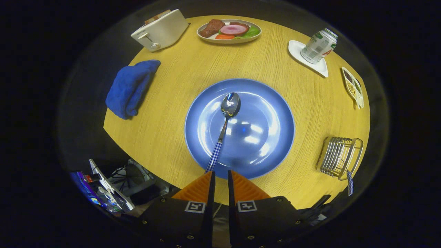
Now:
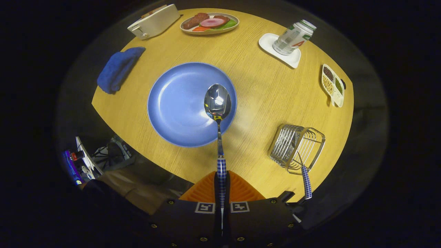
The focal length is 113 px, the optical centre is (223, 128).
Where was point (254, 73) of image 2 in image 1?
[296, 87]
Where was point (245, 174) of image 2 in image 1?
[296, 191]
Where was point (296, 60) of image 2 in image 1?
[324, 68]
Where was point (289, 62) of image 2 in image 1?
[320, 71]
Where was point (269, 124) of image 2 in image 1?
[317, 139]
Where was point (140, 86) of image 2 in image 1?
[166, 109]
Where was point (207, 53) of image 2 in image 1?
[243, 65]
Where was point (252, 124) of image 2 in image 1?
[304, 142]
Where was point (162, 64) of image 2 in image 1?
[191, 80]
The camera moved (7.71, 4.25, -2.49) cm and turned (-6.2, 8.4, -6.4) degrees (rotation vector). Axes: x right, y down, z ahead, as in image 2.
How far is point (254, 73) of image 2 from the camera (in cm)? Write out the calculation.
Same point in image 1: (296, 87)
Lens distortion: too large to triangulate
Estimated depth ≈ 24.5 cm
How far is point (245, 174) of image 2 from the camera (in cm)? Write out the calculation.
Same point in image 1: (296, 191)
Lens distortion: too large to triangulate
Estimated depth ≈ 26.1 cm
